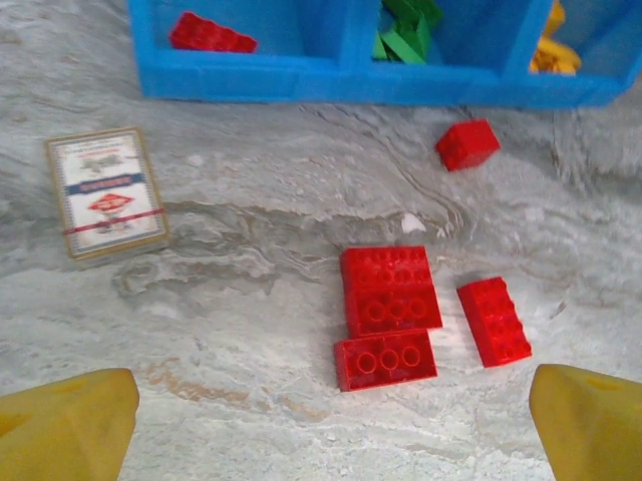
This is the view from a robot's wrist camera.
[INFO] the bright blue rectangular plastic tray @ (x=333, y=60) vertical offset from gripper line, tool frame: 0.067 meters up.
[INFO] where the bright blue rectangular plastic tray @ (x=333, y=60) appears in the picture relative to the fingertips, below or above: Above.
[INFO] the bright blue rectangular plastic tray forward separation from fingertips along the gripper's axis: 0.260 meters.
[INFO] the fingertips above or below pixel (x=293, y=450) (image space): Above.
